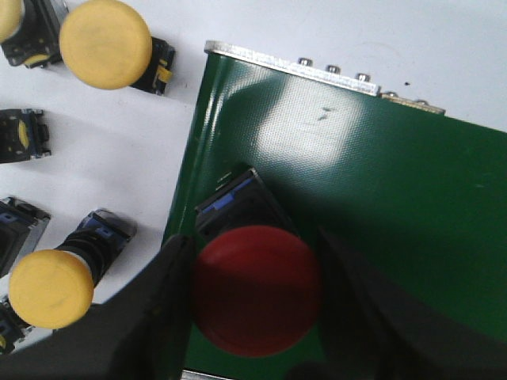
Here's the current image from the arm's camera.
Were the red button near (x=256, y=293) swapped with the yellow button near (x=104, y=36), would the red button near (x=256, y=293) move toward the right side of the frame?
No
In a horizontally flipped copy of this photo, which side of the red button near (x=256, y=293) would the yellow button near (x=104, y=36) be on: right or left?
Right
